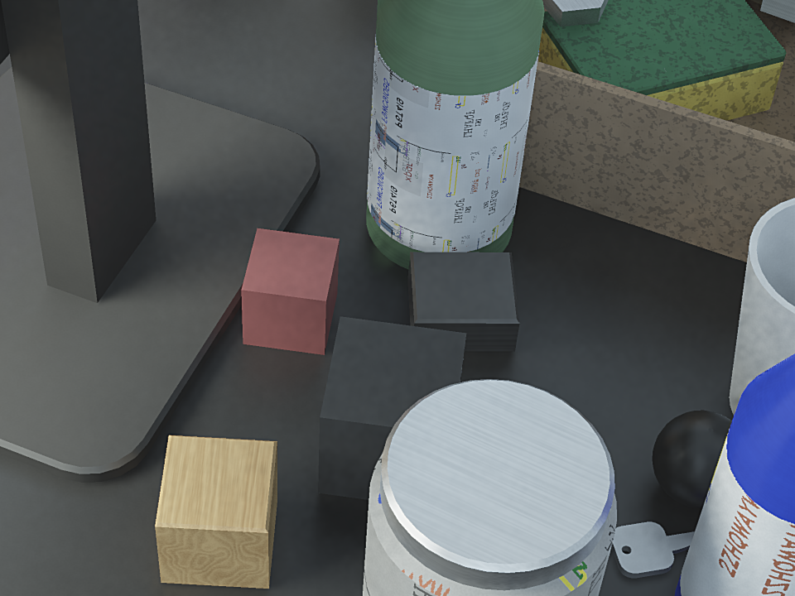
> Give me the direct distance from the cube at column 377, row 394 to the block at column 217, row 511. (in mm) Roughly is fine. Reply in plain English.
As the crow flies, the cube at column 377, row 394 to the block at column 217, row 511 is 78 mm.
> Would you say the surface at column 498, row 588 is behind the surface at column 178, row 72, depth-wise, from the camera's view? Answer yes or no.
no
> Depth to the block at column 217, row 511, please. (in mm) Roughly is fine. Reply in plain English.
The z-distance from the camera to the block at column 217, row 511 is 634 mm.
> Looking at this photo, what's the depth of the cube at column 377, row 394, in mm? Roughly is fine. Reply in plain English.
From the viewpoint of this photo, the cube at column 377, row 394 is 662 mm away.
> Estimate the distance between the camera and the surface at column 324, row 340. (in mm) Roughly is fine. Reply in plain English.
The estimated depth of the surface at column 324, row 340 from the camera is 733 mm.
> What's the distance to the surface at column 368, row 568 from the camera position, in mm? Roughly is fine. Reply in plain English.
From where the picture was taken, the surface at column 368, row 568 is about 601 mm away.
> Which would the camera see as farther away: the surface at column 513, row 540 or the surface at column 129, row 322? Reply in plain English.
Seen from the camera, of the surface at column 513, row 540 and the surface at column 129, row 322 the further one is the surface at column 129, row 322.
> How far does the surface at column 513, row 540 sit from the surface at column 498, row 588, in mm? Roughly is fine. Reply in plain English.
The estimated distance from the surface at column 513, row 540 to the surface at column 498, row 588 is 17 mm.
